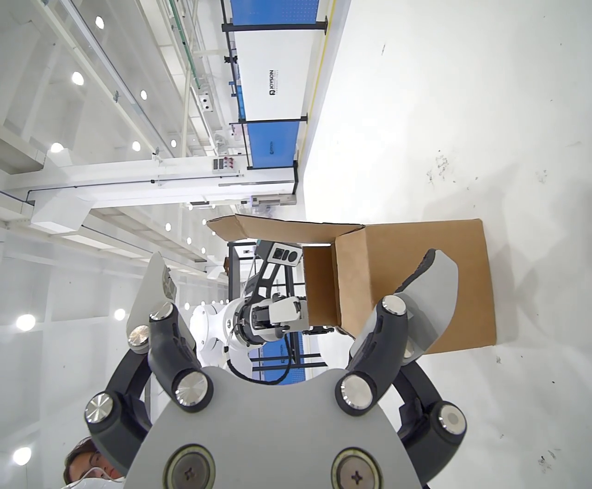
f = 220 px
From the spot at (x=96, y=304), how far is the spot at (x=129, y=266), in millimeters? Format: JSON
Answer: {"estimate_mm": 882}
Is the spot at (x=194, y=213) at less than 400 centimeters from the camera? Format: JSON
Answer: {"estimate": false}
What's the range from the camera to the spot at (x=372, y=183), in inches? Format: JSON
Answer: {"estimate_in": 11.7}
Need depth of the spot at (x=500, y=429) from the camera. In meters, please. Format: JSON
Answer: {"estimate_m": 0.121}
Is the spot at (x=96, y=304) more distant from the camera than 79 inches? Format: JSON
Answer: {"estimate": true}
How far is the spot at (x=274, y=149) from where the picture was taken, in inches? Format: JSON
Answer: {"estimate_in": 142.0}
